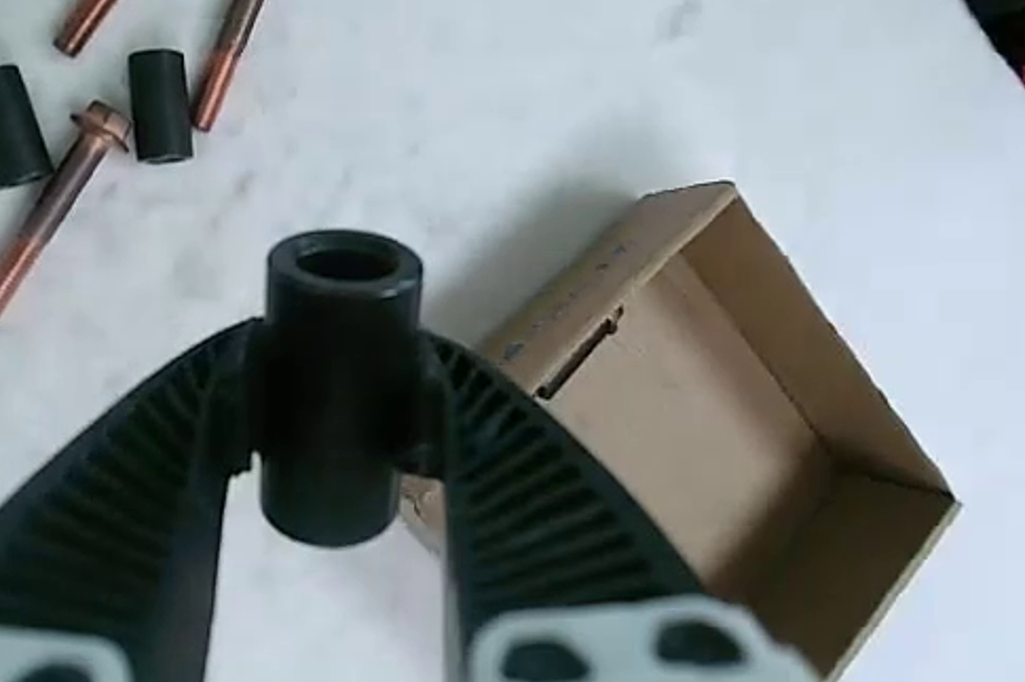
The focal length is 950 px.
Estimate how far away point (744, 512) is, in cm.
37.0
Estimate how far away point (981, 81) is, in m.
0.414
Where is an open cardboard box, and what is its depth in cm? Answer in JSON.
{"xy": [744, 393], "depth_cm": 37.2}
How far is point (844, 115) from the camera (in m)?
0.391
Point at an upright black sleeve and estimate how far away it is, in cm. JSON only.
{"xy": [337, 414], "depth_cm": 12.3}
